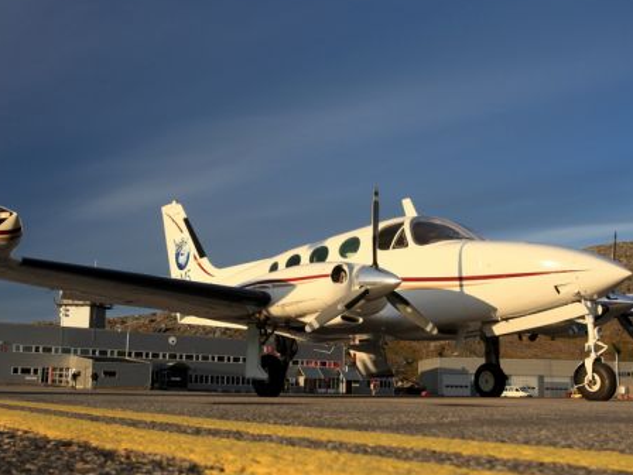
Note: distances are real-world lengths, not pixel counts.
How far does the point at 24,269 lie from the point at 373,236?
7305 millimetres

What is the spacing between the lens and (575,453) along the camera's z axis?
3.67 m

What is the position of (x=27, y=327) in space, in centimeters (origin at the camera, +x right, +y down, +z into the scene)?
(-3069, 955, 6992)

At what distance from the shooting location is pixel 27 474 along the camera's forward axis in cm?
282

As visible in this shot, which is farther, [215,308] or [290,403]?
[215,308]

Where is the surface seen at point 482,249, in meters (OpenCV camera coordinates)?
(3.69, 0.28, 14.92)

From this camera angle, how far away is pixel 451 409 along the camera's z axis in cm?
900

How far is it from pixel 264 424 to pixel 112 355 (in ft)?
234

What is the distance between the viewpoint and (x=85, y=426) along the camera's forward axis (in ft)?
15.7

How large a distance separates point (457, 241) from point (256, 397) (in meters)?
5.84

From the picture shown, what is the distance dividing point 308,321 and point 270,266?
17.1ft

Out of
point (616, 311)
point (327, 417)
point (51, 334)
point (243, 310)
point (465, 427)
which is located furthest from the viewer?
point (51, 334)

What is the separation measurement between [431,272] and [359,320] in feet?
7.71

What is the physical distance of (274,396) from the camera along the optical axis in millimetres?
16184

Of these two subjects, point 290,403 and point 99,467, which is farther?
point 290,403

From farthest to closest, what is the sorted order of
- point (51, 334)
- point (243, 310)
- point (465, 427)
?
1. point (51, 334)
2. point (243, 310)
3. point (465, 427)

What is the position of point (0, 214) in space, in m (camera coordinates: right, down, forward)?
(-5.33, -0.39, 11.16)

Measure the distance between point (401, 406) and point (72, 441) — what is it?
266 inches

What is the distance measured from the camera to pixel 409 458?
328 centimetres

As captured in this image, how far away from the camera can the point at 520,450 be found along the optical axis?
3.70m

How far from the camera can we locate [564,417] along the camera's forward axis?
7.43 metres

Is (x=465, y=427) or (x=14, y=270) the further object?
(x=14, y=270)

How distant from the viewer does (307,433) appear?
15.2ft
